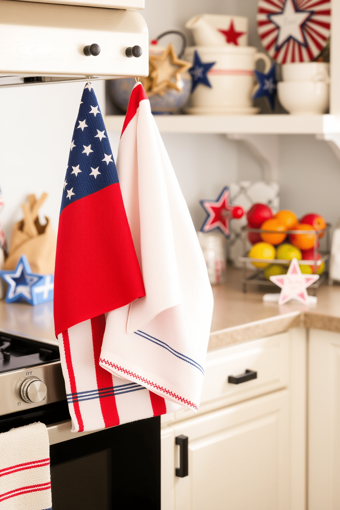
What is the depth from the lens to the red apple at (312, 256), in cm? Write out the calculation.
Edges: (312, 247), (312, 273)
Physical span across the line of sight ~ 7.0 cm
Apparent span = 273 - 247 = 26 px
Focal length ~ 1050 px
Distance from the camera = focal length * physical span / apparent span = 1050 * 7.0 / 26 = 282.7 cm
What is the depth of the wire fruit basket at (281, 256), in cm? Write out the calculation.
Edges: (239, 258), (328, 258)
Physical span across the line of sight ~ 24.4 cm
Apparent span = 328 - 239 = 89 px
Distance from the camera = focal length * physical span / apparent span = 1050 * 24.4 / 89 = 287.9 cm
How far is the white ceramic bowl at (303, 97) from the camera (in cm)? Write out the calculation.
Edges: (278, 97), (328, 97)
Physical span across the line of sight ~ 13.7 cm
Apparent span = 328 - 278 = 50 px
Distance from the camera = focal length * physical span / apparent span = 1050 * 13.7 / 50 = 287.7 cm
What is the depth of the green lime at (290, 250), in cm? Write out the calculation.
Edges: (276, 254), (301, 254)
Physical span across the line of sight ~ 6.9 cm
Apparent span = 301 - 276 = 25 px
Distance from the camera = focal length * physical span / apparent span = 1050 * 6.9 / 25 = 289.8 cm
